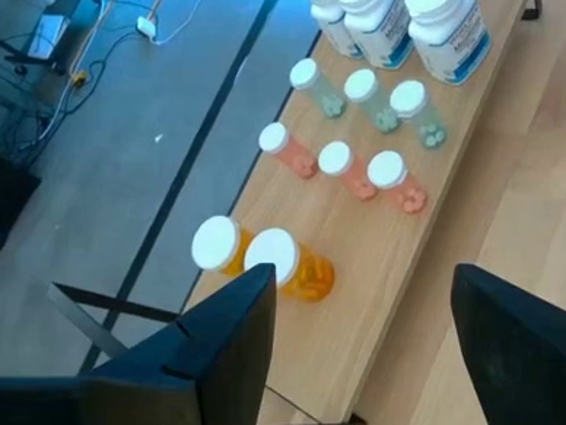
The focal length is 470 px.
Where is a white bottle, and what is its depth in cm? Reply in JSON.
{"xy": [448, 29], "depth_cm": 34.9}
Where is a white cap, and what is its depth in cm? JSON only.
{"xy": [273, 249], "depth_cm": 34.4}
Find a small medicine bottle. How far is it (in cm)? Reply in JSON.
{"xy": [305, 273], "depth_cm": 35.7}
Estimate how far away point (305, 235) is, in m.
0.420
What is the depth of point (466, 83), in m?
0.394
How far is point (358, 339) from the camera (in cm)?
36.1
